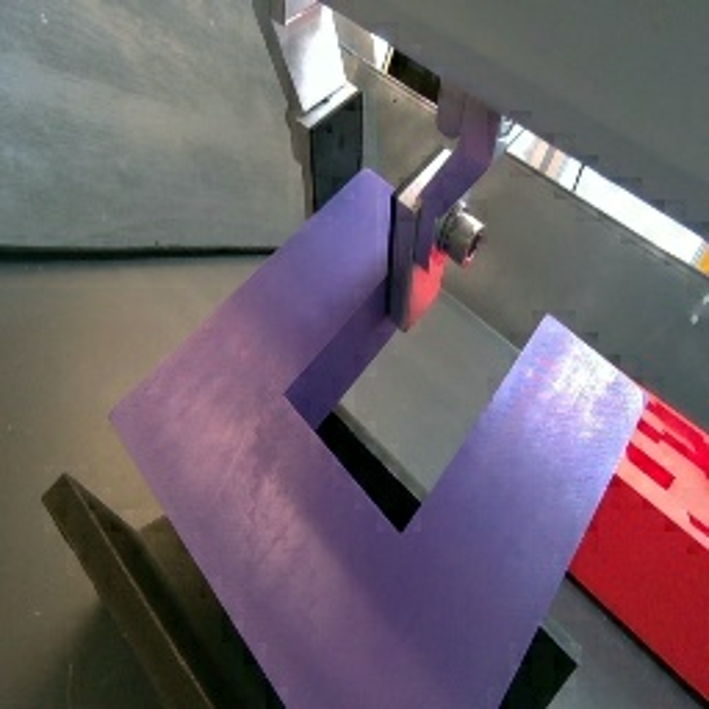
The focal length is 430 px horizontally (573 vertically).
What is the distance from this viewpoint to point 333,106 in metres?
0.186

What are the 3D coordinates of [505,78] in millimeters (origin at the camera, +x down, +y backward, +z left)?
(-46, -96, -36)

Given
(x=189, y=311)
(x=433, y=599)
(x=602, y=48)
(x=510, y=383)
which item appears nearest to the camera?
(x=602, y=48)

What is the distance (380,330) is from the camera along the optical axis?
20.4 centimetres

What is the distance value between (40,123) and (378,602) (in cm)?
25.4

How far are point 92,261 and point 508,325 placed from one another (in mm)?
441

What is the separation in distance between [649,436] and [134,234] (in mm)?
378

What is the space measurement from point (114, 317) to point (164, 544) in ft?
0.394

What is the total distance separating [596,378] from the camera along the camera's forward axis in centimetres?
16.3

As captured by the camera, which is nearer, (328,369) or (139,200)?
(328,369)

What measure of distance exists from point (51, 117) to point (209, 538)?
0.212 meters

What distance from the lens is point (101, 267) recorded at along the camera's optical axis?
25.0 centimetres

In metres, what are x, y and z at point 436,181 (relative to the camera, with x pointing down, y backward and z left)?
(-0.047, -0.156, -0.032)

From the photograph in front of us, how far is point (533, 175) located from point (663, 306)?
0.178m

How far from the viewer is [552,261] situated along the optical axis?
50.7 centimetres

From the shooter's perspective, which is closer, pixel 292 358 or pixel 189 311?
pixel 292 358

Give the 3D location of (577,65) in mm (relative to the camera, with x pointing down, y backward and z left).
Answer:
(-43, -85, -46)

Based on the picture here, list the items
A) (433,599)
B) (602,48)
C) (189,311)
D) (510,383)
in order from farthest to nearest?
(189,311) → (510,383) → (433,599) → (602,48)

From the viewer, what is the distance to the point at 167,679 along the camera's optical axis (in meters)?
0.086

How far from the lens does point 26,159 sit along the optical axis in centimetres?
22.4

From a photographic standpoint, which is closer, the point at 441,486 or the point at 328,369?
the point at 441,486

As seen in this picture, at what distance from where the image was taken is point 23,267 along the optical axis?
0.219m

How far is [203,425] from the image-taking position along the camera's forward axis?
156 millimetres
